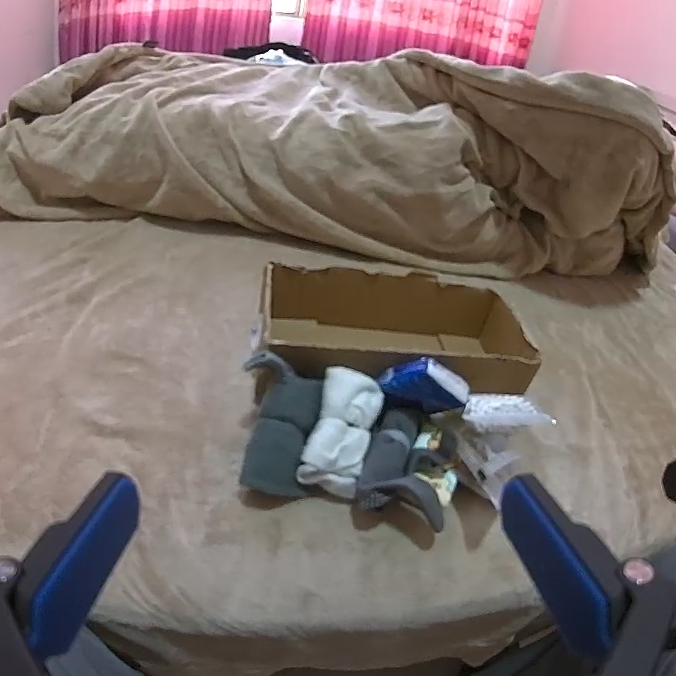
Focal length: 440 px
Query: What is the longest measurement of the blue packet? Measure in millimetres. Just the number.
Result: 68
Query: From the blue packet at x=424, y=383, how far is the cardboard box at x=369, y=322? Measure in millimetres. Just the number.
Result: 158
Query: What's the range from the camera to the tan bed cover at x=57, y=354? Measure in millimetres. Just the number.
Result: 377
Query: Could you estimate how far the cardboard box is from the camera? Measure in millimetres. Just the number.
Result: 467
